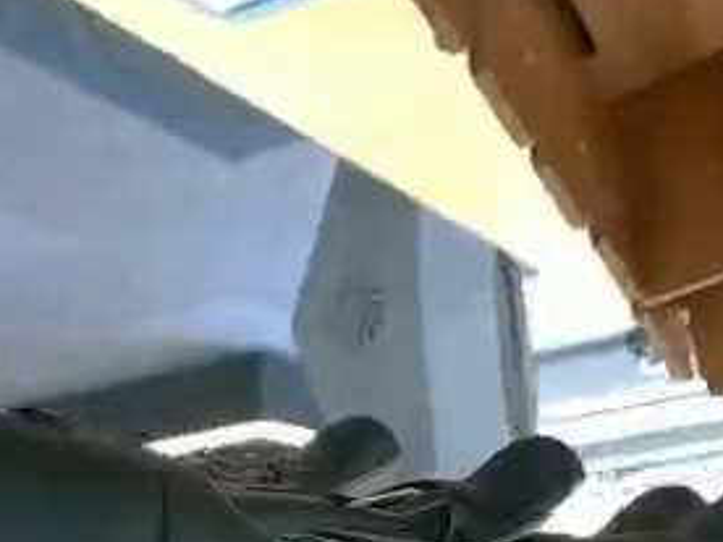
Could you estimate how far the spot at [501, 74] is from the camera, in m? 0.22 metres
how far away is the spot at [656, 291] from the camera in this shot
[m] 0.24 metres
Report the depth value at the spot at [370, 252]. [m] 1.34 metres
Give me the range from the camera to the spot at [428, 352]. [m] 1.27 metres
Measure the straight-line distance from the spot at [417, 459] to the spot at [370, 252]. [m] 0.25 metres
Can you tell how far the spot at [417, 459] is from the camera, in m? 1.25 metres
